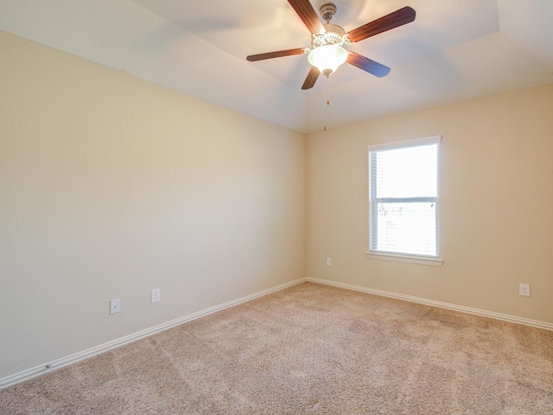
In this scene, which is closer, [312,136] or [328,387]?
[328,387]

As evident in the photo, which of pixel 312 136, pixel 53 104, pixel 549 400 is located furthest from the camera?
pixel 312 136

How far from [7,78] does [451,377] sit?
11.6 feet

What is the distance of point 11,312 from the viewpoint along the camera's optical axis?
1.94 metres

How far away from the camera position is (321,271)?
13.8 feet

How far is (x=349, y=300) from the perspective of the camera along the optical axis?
3.41 m

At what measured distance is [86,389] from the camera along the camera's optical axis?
1.83m

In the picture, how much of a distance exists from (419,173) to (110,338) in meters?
3.52

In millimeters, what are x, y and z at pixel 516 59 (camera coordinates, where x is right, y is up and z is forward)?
(2058, 1266, 2335)

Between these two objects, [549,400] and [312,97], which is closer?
[549,400]

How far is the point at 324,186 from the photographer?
4159 millimetres

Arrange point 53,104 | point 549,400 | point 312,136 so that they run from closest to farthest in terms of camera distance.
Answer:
point 549,400 < point 53,104 < point 312,136

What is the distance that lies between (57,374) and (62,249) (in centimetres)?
84

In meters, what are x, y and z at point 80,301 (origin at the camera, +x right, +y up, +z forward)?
(-1.48, -0.71, 2.22)

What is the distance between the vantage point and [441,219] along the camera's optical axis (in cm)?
313

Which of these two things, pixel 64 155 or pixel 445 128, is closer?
pixel 64 155

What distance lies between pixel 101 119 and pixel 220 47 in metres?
1.18

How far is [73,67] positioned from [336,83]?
2.46 m

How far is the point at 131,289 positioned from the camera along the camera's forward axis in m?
2.50

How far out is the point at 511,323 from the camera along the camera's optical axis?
2.64 m

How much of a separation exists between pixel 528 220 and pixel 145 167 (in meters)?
3.61

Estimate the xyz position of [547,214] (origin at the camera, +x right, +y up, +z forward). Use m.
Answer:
(2.51, -0.07, 2.51)

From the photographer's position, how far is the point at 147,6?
2.06 metres
